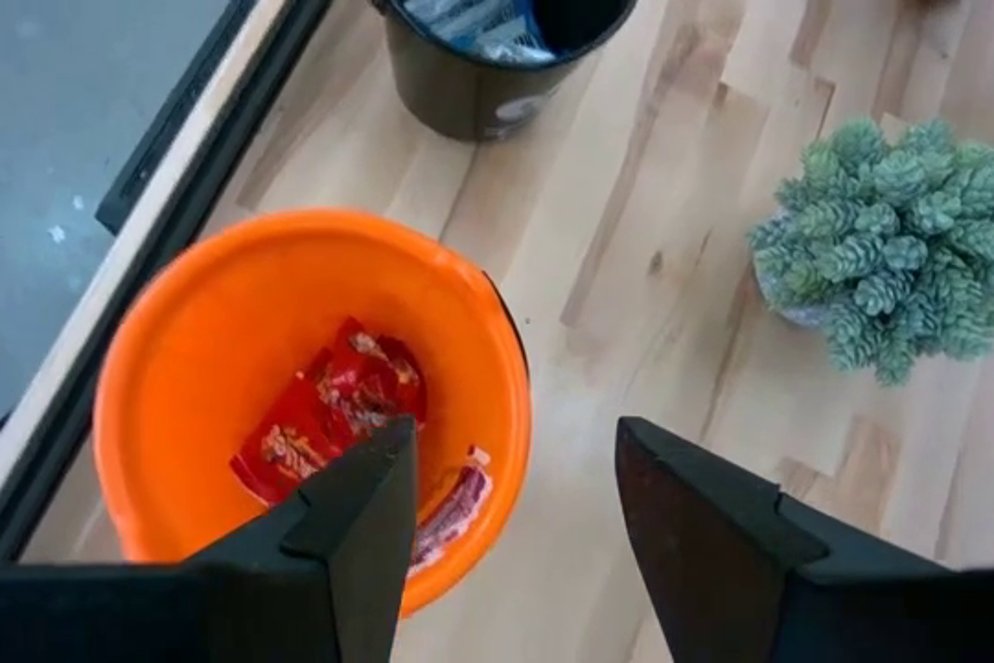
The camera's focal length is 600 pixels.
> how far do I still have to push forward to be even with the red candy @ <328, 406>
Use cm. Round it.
It's 19 centimetres.
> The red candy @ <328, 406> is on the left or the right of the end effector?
Going by the photo, left.
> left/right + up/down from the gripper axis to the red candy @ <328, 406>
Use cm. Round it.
Shift 8 centimetres to the left and 9 centimetres down.
